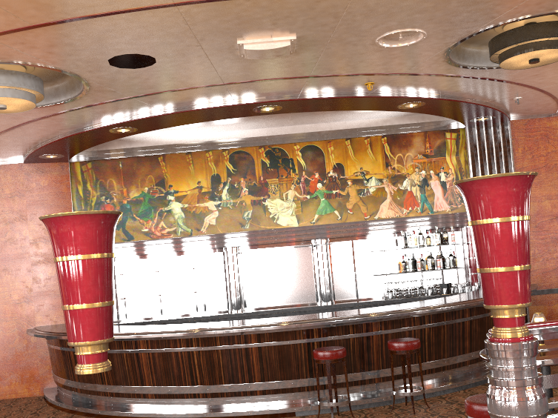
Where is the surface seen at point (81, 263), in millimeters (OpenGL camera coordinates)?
(-910, -252, -3014)

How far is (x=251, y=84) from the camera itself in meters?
7.05

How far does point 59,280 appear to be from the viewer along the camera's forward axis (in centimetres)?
306

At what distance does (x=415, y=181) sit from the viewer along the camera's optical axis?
34.2ft

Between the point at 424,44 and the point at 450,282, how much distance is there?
528 cm

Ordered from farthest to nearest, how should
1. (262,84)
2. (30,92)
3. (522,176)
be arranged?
(262,84), (30,92), (522,176)

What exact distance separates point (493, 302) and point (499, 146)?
7.69 meters

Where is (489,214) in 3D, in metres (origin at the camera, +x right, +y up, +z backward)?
(0.97, -0.03, -3.04)

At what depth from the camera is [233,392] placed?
7.34 meters

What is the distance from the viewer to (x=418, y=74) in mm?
7229

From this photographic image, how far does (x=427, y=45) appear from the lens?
20.5 ft

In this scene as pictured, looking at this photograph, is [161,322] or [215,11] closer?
[215,11]

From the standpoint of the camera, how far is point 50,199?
10.1m

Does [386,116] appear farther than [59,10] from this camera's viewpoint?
Yes

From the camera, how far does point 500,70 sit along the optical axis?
742 centimetres

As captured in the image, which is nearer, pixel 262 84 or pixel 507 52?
pixel 507 52

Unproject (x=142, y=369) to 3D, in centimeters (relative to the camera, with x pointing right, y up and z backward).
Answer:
(-161, -190, -768)

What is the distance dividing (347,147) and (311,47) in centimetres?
456

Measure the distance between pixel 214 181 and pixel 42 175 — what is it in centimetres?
264

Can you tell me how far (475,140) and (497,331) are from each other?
25.4 ft

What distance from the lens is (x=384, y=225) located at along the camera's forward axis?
10327 mm

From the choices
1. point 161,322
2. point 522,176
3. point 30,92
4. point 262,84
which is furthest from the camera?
point 161,322

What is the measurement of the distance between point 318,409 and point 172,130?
4.82m
